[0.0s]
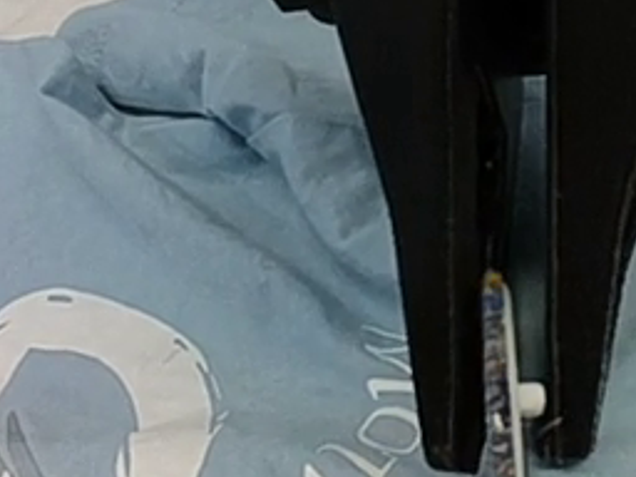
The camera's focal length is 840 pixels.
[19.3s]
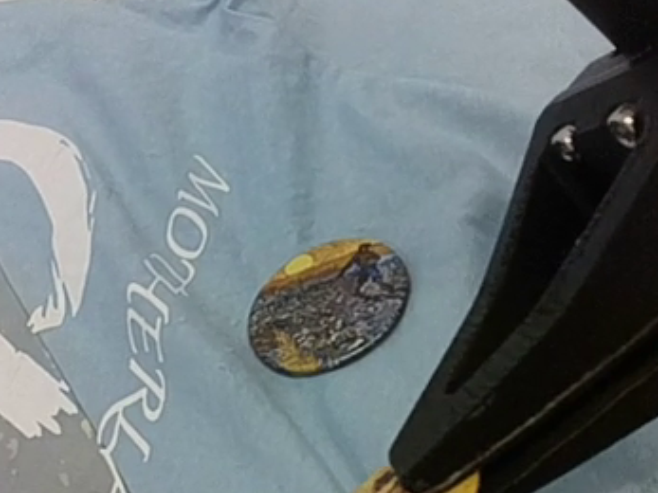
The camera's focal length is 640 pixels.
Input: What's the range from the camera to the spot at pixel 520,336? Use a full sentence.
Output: From where the picture was taken, the spot at pixel 520,336 is about 8.3 cm away.
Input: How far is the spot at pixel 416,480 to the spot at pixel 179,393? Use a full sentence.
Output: Between the spot at pixel 416,480 and the spot at pixel 179,393, the distance is 9.0 cm.
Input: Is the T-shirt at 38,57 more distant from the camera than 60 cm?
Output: no
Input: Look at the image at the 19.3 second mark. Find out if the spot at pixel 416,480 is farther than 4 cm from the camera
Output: yes
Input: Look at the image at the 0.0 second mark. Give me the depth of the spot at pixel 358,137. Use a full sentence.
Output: From where the picture was taken, the spot at pixel 358,137 is about 22.3 cm away.
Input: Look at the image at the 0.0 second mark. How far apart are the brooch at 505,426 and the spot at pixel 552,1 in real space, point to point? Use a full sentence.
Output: The spot at pixel 552,1 lies at a distance from the brooch at 505,426 of about 5.2 cm.
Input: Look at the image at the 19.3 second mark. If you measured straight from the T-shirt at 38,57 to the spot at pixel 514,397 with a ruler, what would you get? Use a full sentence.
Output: The direct distance between the T-shirt at 38,57 and the spot at pixel 514,397 works out to 24.2 cm.
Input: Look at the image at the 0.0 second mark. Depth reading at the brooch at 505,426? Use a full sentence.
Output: Seen from the camera, the brooch at 505,426 lies at a depth of 9.5 cm.
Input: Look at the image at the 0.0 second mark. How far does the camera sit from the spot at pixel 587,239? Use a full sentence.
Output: In camera coordinates, the spot at pixel 587,239 has a depth of 9.7 cm.
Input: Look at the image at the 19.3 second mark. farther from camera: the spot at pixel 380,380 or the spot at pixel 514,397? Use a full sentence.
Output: Checking the spot at pixel 380,380 against the spot at pixel 514,397, the farther from the camera turns out to be the spot at pixel 380,380.
